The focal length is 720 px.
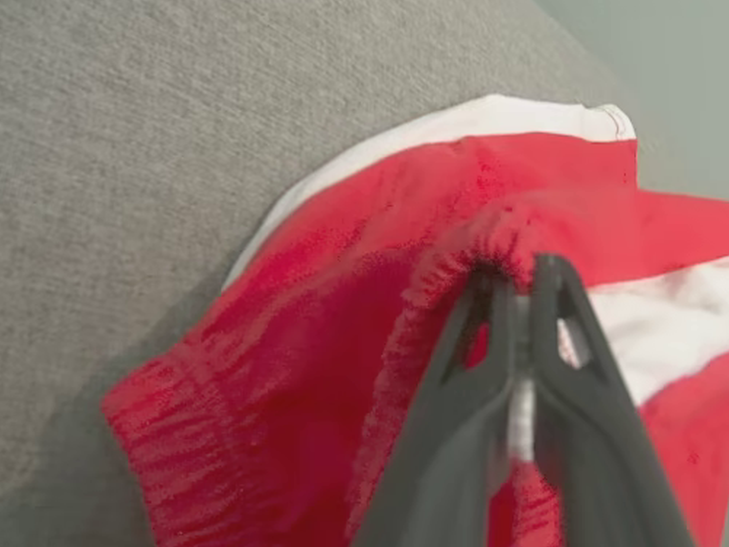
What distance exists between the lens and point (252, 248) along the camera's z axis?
0.185 metres

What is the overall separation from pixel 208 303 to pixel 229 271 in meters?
0.010

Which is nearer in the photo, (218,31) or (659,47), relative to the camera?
(218,31)

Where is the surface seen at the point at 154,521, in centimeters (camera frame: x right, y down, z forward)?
(-3.8, 4.6, 14.3)

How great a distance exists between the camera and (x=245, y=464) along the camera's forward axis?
0.142 m

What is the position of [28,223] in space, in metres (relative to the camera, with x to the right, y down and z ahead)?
(-0.063, -0.010, 0.149)

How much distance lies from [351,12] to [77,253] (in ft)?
0.423

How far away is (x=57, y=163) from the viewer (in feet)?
0.512

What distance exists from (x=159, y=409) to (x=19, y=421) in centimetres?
2.3

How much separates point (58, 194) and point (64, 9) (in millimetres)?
43

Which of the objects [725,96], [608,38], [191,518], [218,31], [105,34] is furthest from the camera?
[725,96]

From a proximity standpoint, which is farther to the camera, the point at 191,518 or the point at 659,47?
the point at 659,47

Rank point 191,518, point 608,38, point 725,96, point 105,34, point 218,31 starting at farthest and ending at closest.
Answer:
point 725,96 > point 608,38 > point 218,31 > point 105,34 > point 191,518

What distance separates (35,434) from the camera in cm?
14.2

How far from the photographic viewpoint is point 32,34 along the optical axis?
0.521 feet

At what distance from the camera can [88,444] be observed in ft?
0.487

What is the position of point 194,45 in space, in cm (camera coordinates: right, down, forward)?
(-4.2, -5.8, 18.7)

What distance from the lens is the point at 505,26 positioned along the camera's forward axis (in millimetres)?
326

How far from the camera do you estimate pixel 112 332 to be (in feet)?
0.512

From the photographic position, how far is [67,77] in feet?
0.530

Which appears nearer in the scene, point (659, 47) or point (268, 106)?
point (268, 106)

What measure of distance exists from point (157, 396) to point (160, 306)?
0.023 metres
